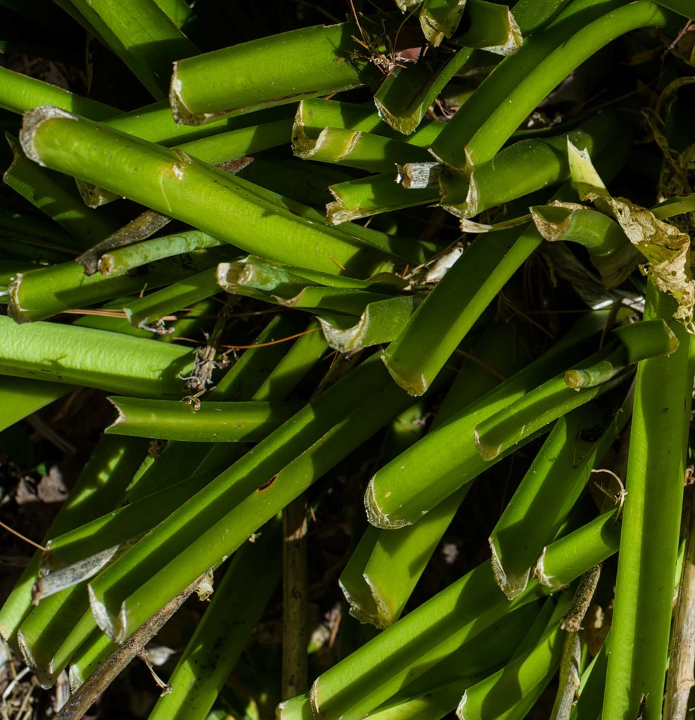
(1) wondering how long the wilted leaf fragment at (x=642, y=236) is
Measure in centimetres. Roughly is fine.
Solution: 10 cm
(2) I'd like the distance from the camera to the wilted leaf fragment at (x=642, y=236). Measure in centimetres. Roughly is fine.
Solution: 46 cm
